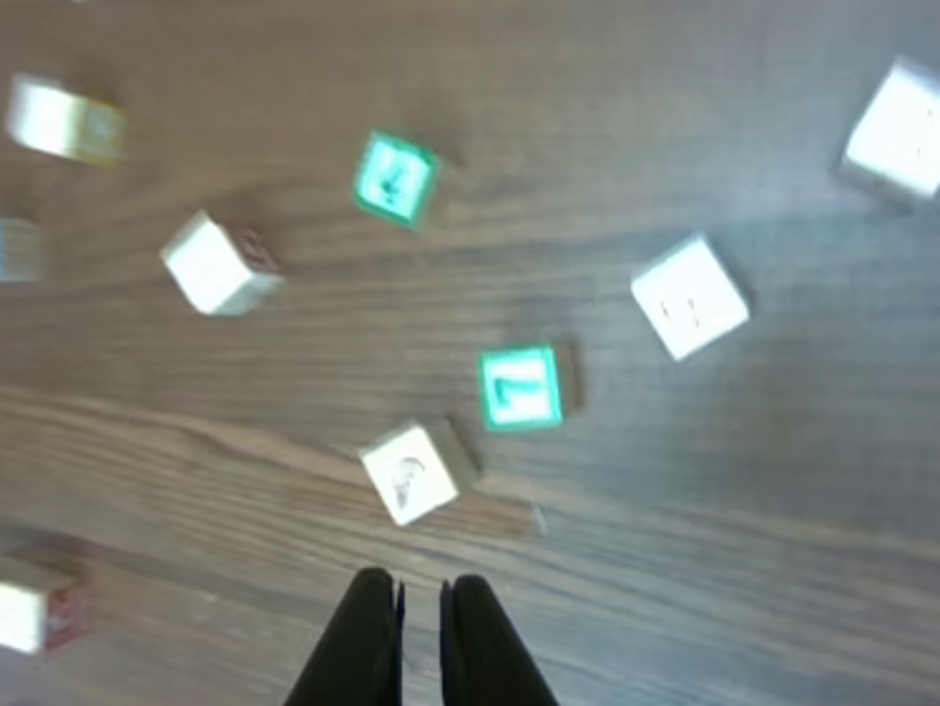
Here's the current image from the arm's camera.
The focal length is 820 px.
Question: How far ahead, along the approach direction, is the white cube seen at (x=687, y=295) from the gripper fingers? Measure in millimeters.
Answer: Looks like 185 millimeters.

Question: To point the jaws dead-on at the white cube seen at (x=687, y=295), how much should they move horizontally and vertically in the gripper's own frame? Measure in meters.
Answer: You'd move 0.082 meters to the right and 0.038 meters down.

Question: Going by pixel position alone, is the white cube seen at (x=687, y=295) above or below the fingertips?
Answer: In the picture, the white cube seen at (x=687, y=295) is above the fingertips.

